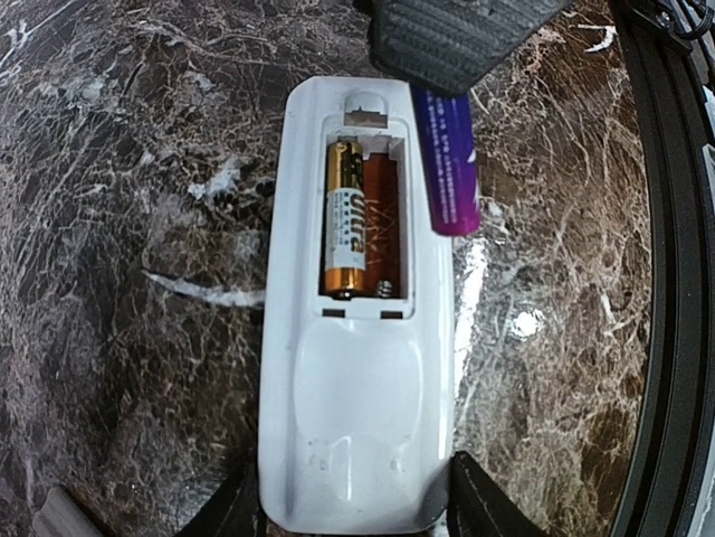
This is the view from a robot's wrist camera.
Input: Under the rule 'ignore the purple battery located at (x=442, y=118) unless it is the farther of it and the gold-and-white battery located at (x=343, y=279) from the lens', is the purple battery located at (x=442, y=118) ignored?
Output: yes
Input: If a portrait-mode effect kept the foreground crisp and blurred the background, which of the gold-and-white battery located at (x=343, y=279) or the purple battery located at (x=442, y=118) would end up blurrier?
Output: the gold-and-white battery
